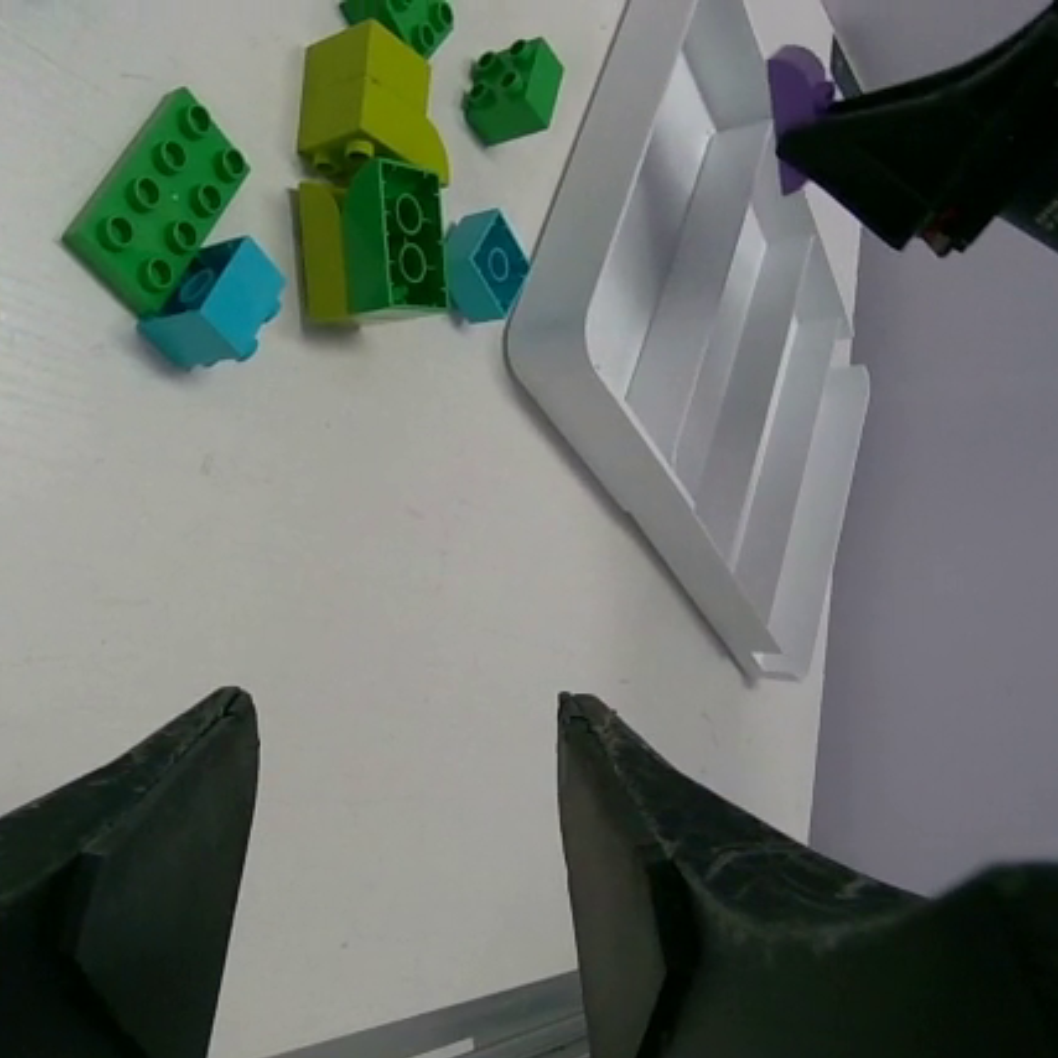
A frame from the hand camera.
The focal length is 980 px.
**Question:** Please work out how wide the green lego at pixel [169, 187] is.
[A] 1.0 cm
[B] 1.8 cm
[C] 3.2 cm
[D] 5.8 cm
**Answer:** C

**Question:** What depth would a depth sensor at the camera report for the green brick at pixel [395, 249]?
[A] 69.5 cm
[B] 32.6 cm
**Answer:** B

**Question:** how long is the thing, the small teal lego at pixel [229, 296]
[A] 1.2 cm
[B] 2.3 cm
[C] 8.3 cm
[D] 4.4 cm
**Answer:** D

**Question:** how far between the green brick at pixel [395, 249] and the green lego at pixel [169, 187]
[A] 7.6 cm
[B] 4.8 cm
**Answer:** A

